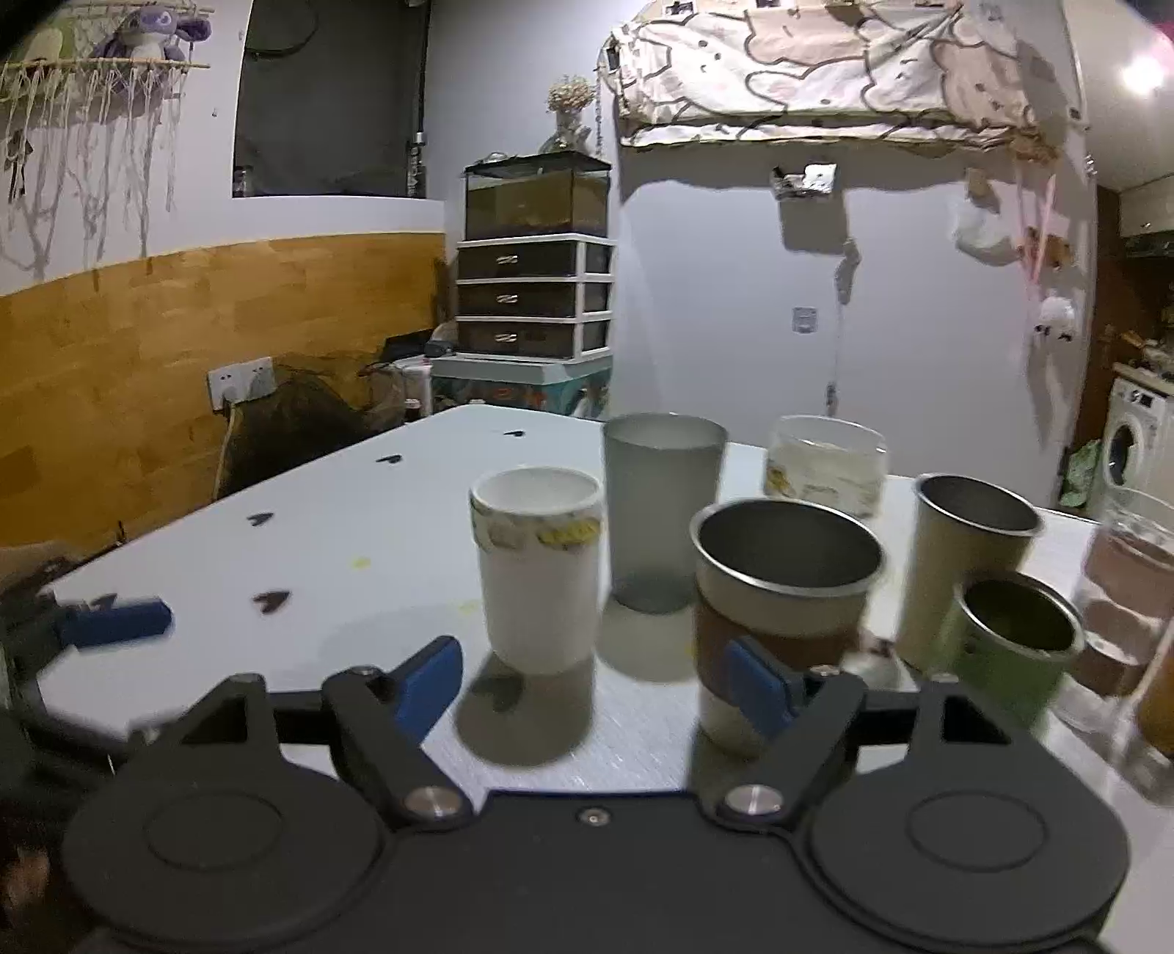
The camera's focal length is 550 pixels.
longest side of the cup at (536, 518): 4.4 inches
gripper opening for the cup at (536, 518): 2.3 inches
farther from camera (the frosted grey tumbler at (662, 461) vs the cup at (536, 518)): The frosted grey tumbler
